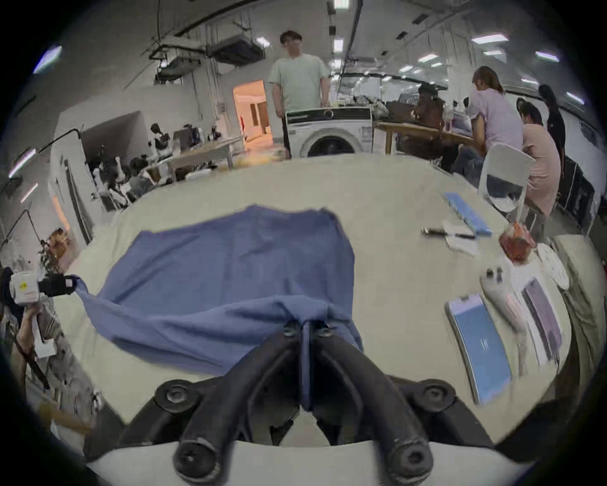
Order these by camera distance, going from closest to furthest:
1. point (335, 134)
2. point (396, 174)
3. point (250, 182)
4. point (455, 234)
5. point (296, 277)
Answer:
point (296, 277), point (455, 234), point (396, 174), point (250, 182), point (335, 134)

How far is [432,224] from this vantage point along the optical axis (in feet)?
1.084

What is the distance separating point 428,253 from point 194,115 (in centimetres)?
668.4

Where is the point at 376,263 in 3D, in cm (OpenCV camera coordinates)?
(11.7, 3.2, 27.4)

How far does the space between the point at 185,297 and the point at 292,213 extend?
0.267 meters

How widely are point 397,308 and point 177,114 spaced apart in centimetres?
639.5

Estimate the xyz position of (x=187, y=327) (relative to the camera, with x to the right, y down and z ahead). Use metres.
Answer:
(-0.139, 0.100, 0.170)

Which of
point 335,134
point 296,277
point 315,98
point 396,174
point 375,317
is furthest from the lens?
point 315,98

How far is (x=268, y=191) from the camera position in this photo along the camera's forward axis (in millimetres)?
564

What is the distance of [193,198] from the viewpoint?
0.664 m

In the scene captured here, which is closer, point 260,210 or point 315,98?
point 260,210

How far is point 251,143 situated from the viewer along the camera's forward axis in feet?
18.102

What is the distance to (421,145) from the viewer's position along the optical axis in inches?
55.37

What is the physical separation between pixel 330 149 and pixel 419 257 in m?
1.136

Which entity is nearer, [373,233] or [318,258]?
[318,258]

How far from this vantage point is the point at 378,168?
65.8 cm

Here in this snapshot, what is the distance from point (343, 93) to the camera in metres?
1.307

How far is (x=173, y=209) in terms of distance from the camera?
0.604 meters

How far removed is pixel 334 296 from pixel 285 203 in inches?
12.42

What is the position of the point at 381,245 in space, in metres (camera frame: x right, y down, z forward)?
(0.140, 0.004, 0.304)

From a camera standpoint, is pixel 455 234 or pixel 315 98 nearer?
pixel 455 234

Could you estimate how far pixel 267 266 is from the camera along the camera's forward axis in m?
0.283

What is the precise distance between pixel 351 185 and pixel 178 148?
53.25 inches
